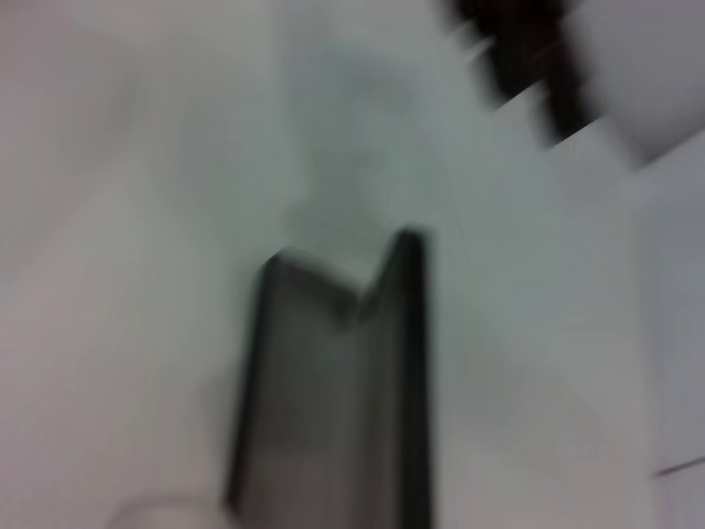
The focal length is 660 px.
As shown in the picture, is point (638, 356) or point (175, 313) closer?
point (175, 313)

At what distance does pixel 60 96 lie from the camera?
329mm

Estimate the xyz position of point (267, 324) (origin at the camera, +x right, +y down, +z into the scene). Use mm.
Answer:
(-47, 30, 340)

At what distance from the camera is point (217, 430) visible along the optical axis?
30.2cm

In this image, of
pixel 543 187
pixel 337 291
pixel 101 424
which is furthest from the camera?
pixel 543 187

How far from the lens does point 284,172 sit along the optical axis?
0.408m

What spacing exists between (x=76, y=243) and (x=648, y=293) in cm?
57.1

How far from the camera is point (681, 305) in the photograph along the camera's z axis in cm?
67.1

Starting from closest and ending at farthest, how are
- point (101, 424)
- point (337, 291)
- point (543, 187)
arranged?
point (101, 424) → point (337, 291) → point (543, 187)

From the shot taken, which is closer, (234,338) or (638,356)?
(234,338)

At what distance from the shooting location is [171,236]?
0.334 meters

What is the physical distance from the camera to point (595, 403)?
53.2 cm

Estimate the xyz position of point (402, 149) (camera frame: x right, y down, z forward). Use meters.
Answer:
(0.033, -0.089, 0.507)

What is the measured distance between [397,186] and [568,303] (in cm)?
20.3

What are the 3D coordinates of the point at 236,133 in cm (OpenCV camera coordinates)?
(-7.3, -7.9, 39.6)

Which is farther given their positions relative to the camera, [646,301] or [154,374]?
[646,301]

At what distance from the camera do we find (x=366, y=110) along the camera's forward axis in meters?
0.497

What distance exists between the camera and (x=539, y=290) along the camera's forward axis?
1.818 ft

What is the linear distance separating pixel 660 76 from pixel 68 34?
0.649 m

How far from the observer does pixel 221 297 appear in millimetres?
338

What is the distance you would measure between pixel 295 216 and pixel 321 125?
87 mm

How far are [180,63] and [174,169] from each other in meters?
0.078

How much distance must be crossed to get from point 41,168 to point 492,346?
0.311m
